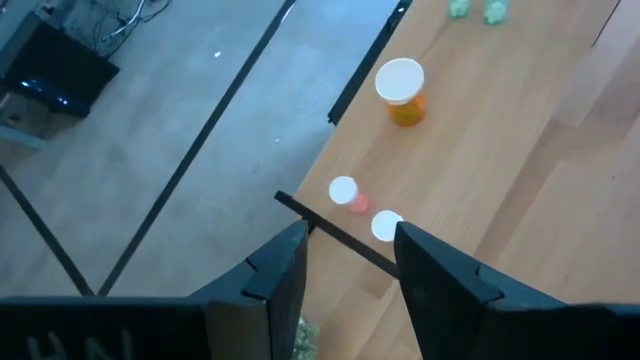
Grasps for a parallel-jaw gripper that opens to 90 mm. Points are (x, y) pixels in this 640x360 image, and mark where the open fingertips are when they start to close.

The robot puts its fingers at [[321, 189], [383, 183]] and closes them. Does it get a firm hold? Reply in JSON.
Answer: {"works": true}

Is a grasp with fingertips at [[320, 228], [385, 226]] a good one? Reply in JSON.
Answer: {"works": false, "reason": "slips"}

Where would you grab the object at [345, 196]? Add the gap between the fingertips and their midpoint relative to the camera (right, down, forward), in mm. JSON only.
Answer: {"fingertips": [[336, 215], [367, 179]], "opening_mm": 47, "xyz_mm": [29, 14, 319]}

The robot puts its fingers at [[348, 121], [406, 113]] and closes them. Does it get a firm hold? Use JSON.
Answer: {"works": false, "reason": "finger_hits_object"}

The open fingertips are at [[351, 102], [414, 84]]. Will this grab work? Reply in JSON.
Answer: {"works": false, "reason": "finger_hits_object"}

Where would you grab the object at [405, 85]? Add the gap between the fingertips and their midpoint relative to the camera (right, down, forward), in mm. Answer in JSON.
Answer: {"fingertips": [[371, 104], [436, 87]], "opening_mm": 65, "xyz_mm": [81, -87, 324]}

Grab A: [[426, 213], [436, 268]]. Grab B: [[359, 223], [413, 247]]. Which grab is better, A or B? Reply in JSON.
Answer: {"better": "B", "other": "misses"}

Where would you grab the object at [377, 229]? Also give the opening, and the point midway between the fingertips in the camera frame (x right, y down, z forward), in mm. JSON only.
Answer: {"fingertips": [[368, 221], [408, 236]], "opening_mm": 39, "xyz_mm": [60, 42, 296]}

